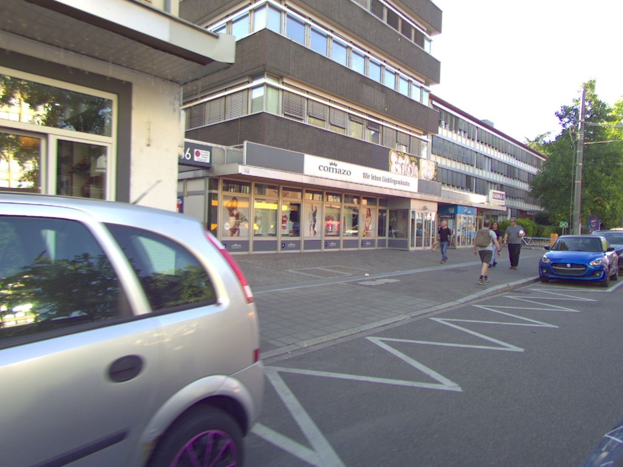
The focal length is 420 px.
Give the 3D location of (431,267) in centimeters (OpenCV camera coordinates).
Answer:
(415, 114, 1494)

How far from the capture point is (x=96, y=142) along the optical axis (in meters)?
5.75

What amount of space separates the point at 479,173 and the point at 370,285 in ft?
174

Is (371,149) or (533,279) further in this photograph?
(371,149)

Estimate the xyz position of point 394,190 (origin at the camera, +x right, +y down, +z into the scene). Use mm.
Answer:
(4034, -2048, 20854)

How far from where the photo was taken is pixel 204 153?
14.2 metres

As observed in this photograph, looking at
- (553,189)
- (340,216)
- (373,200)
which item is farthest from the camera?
(553,189)

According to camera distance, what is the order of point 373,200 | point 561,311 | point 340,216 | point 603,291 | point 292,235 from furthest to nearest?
point 373,200 > point 340,216 > point 292,235 > point 603,291 > point 561,311

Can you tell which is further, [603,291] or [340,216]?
[340,216]

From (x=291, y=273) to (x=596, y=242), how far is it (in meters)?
10.3

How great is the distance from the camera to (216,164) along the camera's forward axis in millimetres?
14625

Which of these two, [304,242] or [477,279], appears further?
[304,242]

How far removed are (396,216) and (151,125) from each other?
21725 mm

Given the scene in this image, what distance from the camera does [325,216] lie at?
1965 cm

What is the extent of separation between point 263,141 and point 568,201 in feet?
125

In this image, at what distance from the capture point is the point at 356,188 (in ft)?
62.6

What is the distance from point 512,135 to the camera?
67.8 meters

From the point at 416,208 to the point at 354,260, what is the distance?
868cm

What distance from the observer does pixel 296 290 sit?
29.6 ft

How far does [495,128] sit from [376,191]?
164 feet

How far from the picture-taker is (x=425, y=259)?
17876 millimetres

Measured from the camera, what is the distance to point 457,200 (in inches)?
1048

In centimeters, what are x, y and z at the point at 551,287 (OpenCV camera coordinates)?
(656, 142, 1201)
